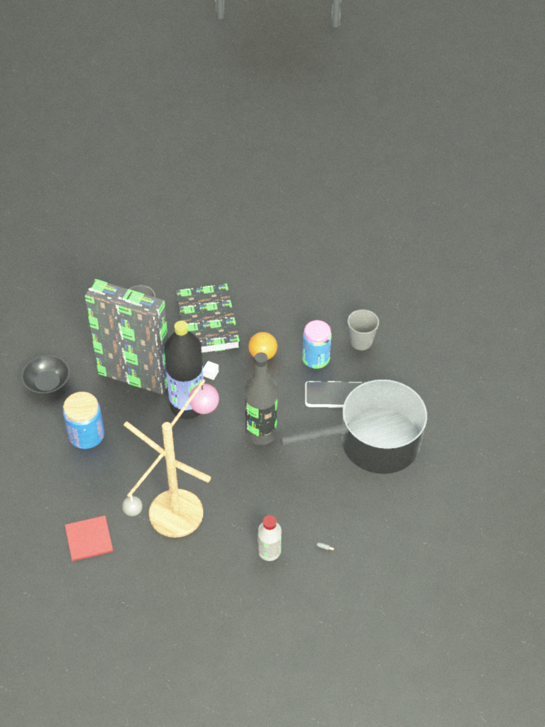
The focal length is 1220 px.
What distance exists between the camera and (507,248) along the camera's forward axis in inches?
133.10

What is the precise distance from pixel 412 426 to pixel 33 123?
1539mm

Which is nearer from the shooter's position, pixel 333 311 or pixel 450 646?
pixel 450 646

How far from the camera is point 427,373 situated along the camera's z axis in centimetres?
311.4

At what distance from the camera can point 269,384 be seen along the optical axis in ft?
9.241

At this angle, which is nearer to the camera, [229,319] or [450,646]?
[450,646]

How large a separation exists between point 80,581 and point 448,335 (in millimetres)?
1146

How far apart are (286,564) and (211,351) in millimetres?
643

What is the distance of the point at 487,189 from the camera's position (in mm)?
3524

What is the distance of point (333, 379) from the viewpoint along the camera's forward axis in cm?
309.9

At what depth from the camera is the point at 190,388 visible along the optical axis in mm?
2924

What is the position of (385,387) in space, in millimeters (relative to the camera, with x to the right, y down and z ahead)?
(277, 60, 2975)

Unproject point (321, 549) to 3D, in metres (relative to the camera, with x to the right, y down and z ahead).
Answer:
(0.112, 0.429, 2.800)

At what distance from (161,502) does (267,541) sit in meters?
0.299

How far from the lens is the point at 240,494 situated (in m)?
2.889

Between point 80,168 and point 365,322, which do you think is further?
point 80,168

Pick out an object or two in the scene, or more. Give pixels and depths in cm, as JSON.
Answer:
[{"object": "bottle", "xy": [182, 368], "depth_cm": 285.8}]

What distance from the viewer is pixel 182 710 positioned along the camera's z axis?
2.564 metres
